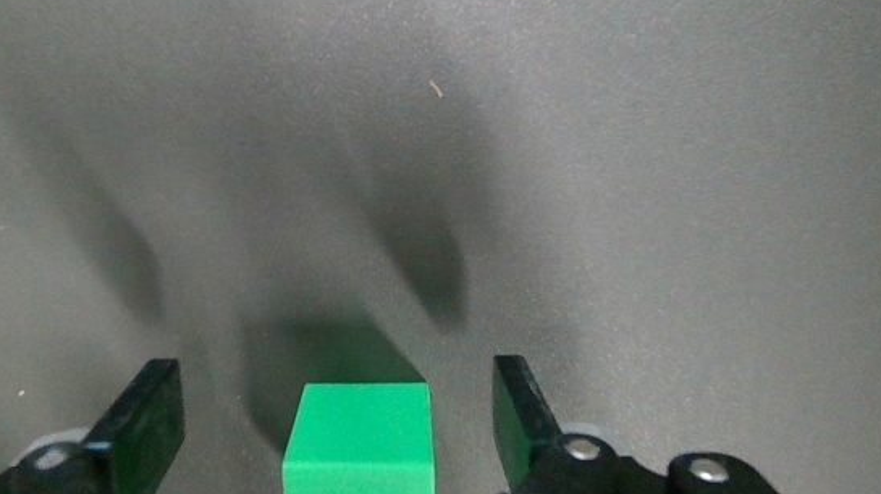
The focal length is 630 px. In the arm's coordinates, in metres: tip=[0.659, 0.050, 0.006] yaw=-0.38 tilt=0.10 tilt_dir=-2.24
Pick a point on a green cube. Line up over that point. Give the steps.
Green cube: at (361, 449)
Spot straight below the gripper: (339, 406)
Offset right in the picture ≈ 0.008 m
Offset up in the picture ≈ 0.002 m
Picture right, in the arm's axes = (cos(yaw), sin(yaw)) = (cos(-0.38), sin(-0.38)) = (0.929, -0.371)
Picture up, in the arm's axes = (-sin(yaw), cos(yaw)) = (0.371, 0.929)
Move = offset right · picture right + offset up · picture up = 0.008 · (0.929, -0.371) + 0.002 · (0.371, 0.929) = (0.008, -0.001) m
New position = tip + move = (0.659, 0.050) + (0.008, -0.001) = (0.667, 0.049) m
Length of the move = √(0.008² + (-0.001)²) = 0.008 m
Lined up before moving (within 0.02 m)? 0.008 < 0.02, so yes
